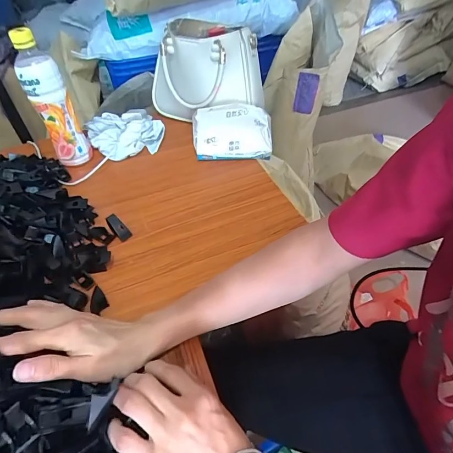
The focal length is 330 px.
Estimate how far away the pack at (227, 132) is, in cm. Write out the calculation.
Endpoints: (193, 132), (271, 132)
Real size ≈ 14.3 cm
Size in the image = 271 − 193 = 78 px
Distance = focal length × real size ÷ size in the image = 330 × 14.3 ÷ 78 = 60.5 cm
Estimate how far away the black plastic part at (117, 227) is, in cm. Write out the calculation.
Endpoints: (107, 216), (128, 239)
Real size ≈ 4.5 cm
Size in the image = √((128 − 107)² + (239 − 216)²) = 31 px
Distance = focal length × real size ÷ size in the image = 330 × 4.5 ÷ 31 = 47.9 cm
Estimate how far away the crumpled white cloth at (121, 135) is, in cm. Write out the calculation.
Endpoints: (88, 137), (165, 128)
Real size ≈ 15.4 cm
Size in the image = √((165 − 88)² + (137 − 128)²) = 78 px
Distance = focal length × real size ÷ size in the image = 330 × 15.4 ÷ 78 = 65.2 cm
